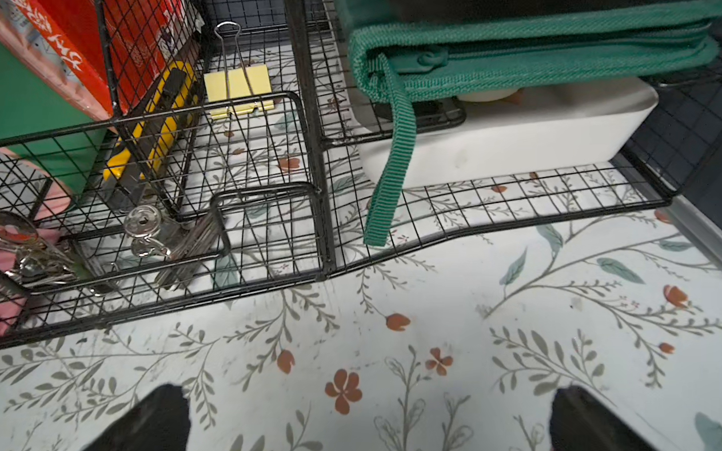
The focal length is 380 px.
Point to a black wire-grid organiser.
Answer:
[139, 182]

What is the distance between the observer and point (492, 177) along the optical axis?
252 millimetres

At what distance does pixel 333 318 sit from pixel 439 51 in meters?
0.137

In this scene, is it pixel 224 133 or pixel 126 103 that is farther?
pixel 224 133

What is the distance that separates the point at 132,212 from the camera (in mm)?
232

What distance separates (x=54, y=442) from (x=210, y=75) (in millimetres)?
241

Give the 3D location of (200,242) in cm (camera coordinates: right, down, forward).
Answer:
(-9.7, 0.9, 23.8)

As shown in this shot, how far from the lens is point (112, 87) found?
0.239m

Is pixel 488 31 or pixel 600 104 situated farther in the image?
pixel 600 104

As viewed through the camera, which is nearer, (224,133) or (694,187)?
(694,187)

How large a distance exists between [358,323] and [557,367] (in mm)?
102

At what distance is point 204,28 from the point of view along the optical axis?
0.367 m

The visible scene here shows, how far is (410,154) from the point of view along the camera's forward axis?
0.157m

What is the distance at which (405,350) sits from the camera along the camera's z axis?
0.202 metres

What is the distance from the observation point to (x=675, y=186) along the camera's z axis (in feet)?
0.808

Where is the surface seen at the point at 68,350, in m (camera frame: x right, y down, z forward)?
(-0.150, 0.059, 0.210)

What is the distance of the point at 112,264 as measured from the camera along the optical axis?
232mm

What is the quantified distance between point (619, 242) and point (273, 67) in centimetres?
31.6
